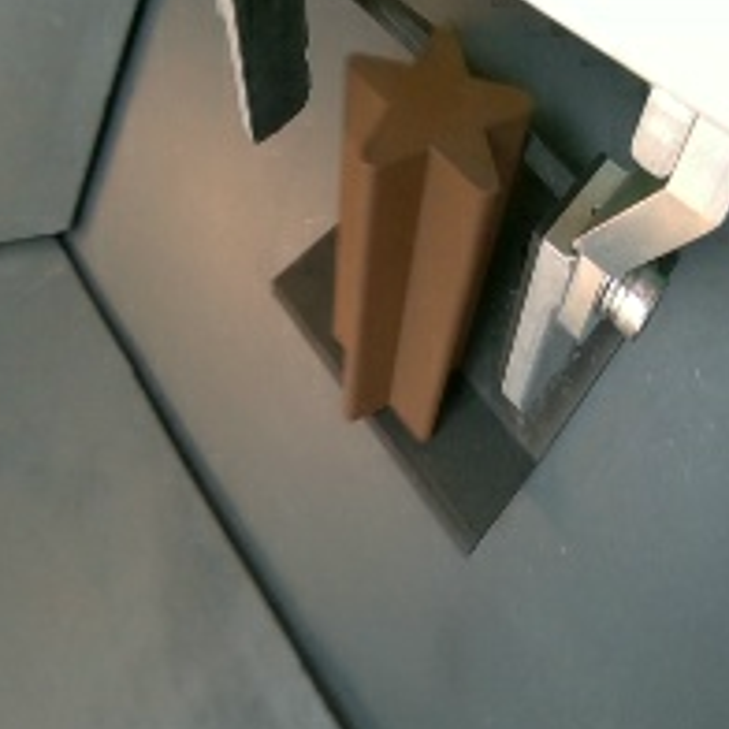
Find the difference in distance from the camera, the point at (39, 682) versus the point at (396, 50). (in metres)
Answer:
0.049 meters.
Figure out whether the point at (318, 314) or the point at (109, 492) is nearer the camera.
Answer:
The point at (318, 314).
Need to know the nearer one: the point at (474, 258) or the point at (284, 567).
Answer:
The point at (474, 258).
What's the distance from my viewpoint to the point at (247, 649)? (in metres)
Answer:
0.306 meters.
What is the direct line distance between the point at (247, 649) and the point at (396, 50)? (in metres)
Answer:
0.235 meters.
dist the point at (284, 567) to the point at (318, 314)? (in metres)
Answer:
0.122 meters.
